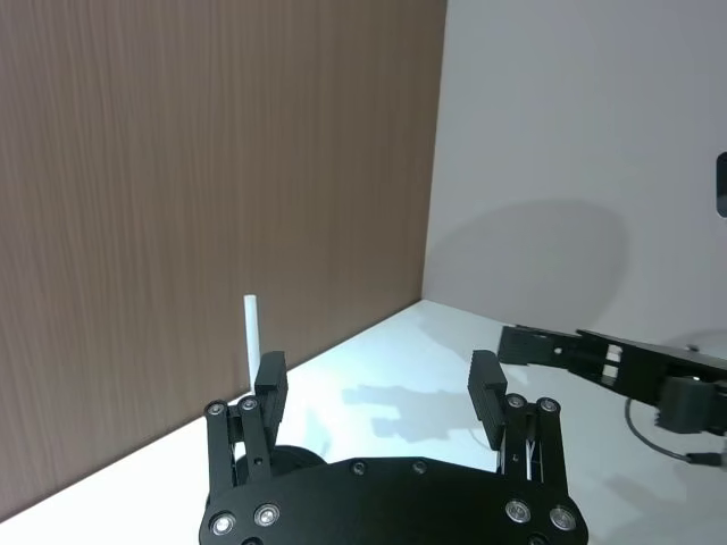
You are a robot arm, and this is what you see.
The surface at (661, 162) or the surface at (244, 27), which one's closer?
surface at (244, 27)
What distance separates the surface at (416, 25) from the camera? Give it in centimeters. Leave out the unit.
69.3
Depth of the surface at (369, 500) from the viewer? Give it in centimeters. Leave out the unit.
12.4
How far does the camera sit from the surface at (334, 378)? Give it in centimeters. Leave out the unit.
61.2
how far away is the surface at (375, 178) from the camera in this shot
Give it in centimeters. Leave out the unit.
69.7
